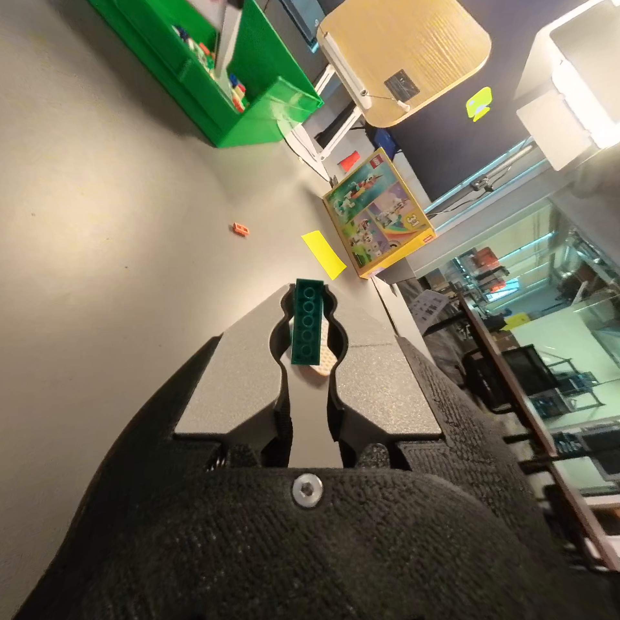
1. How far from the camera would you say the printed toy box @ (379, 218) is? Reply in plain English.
The distance from the camera to the printed toy box @ (379, 218) is 46.3 cm.
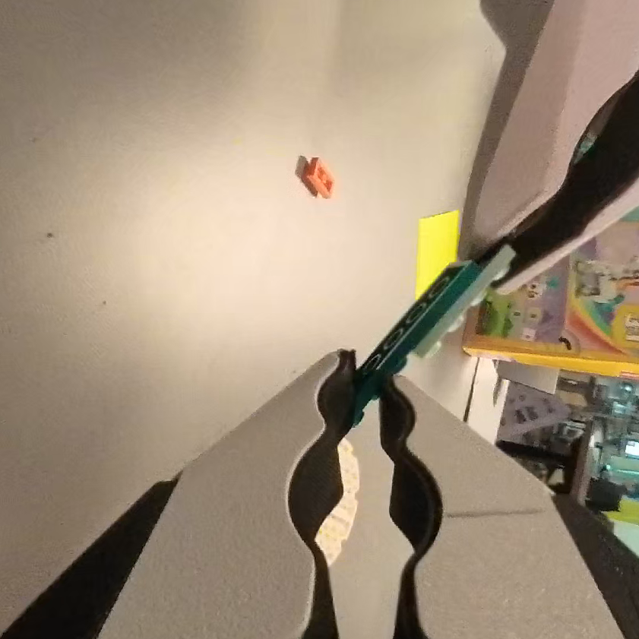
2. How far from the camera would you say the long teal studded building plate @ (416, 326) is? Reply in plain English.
The distance from the camera to the long teal studded building plate @ (416, 326) is 14.4 cm.
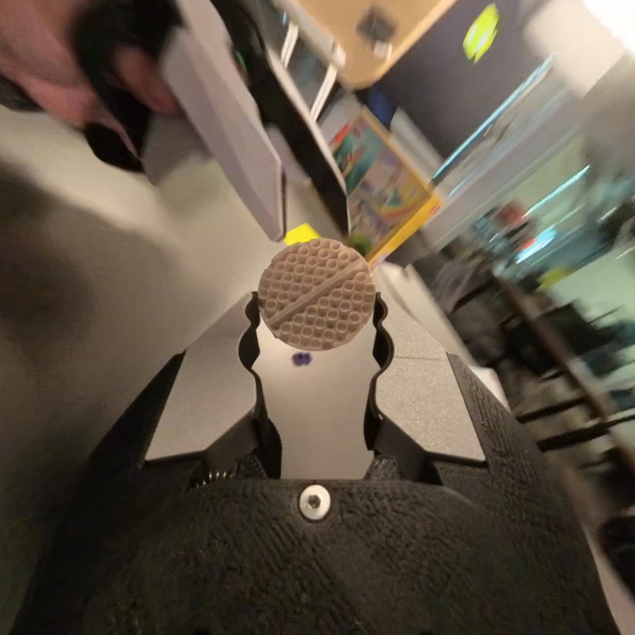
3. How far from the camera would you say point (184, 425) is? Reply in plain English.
The distance from the camera to point (184, 425) is 6.8 cm.
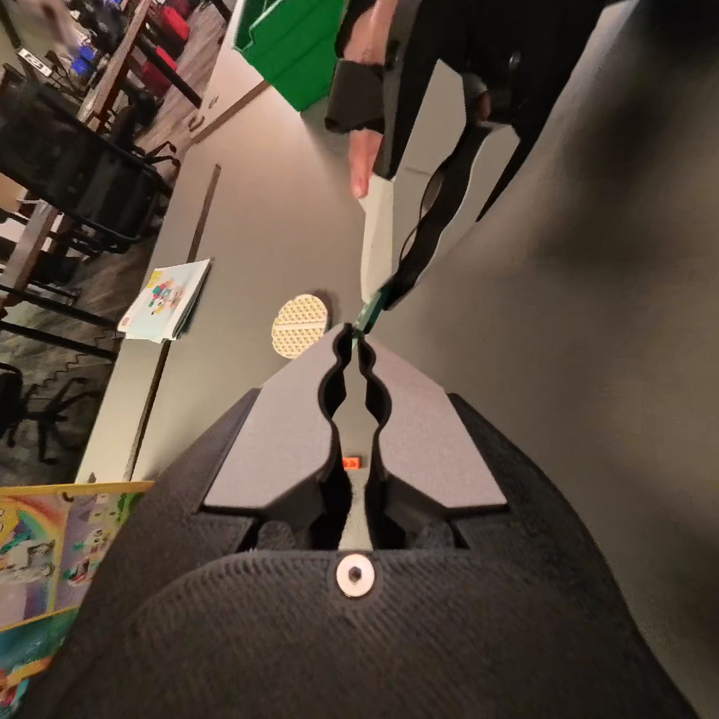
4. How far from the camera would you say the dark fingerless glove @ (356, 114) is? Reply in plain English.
The distance from the camera to the dark fingerless glove @ (356, 114) is 13.7 cm.
